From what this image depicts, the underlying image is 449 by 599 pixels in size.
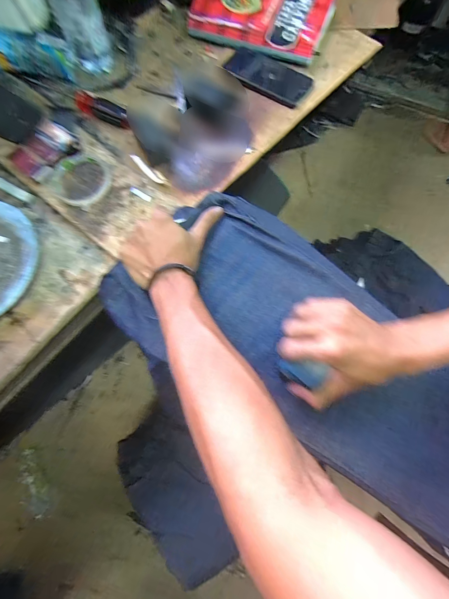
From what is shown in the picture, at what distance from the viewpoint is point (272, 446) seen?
0.17 meters

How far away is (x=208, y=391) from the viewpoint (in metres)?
0.21

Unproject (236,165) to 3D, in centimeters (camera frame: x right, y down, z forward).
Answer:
(2.0, -22.2, 45.0)

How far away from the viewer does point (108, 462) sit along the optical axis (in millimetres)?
1066

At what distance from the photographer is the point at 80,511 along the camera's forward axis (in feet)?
3.30

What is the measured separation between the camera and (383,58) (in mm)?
1456

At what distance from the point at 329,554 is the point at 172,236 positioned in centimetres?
31.5

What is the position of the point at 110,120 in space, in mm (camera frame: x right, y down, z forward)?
(-193, -303, 461)

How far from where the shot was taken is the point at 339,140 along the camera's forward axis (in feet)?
4.69

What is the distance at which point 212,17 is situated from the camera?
51.8 centimetres

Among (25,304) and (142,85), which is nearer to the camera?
(25,304)

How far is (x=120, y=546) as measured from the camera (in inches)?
39.39

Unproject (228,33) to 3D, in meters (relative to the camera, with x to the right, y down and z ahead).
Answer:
(0.007, -0.505, 0.517)

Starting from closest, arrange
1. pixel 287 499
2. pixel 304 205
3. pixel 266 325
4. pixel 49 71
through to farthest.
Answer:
pixel 287 499
pixel 266 325
pixel 49 71
pixel 304 205

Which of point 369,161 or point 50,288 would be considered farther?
point 369,161

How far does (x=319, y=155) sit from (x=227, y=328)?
4.526 feet

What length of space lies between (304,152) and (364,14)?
0.85 meters

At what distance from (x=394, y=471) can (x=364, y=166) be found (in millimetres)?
1509

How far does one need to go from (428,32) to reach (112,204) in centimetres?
213.7

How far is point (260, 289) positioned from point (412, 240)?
1372 millimetres

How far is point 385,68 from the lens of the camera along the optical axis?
4.819ft

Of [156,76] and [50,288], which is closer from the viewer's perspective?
[50,288]

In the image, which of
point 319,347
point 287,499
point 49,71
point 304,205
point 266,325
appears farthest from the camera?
point 304,205
